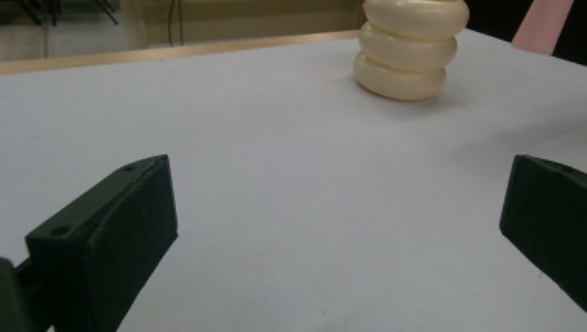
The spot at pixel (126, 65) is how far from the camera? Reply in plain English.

The estimated depth of the spot at pixel (126, 65) from the camera is 367mm.

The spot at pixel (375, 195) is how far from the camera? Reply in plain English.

The estimated depth of the spot at pixel (375, 195) from the camera is 228mm.

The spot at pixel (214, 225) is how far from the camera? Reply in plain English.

The estimated depth of the spot at pixel (214, 225) from the camera is 195mm.

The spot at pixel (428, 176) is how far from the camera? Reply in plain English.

The estimated depth of the spot at pixel (428, 176) from the camera is 250mm.

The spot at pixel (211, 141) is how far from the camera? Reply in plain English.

The estimated depth of the spot at pixel (211, 141) from the camera is 264mm.

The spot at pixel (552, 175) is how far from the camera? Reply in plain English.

The estimated depth of the spot at pixel (552, 175) from the camera is 78mm.

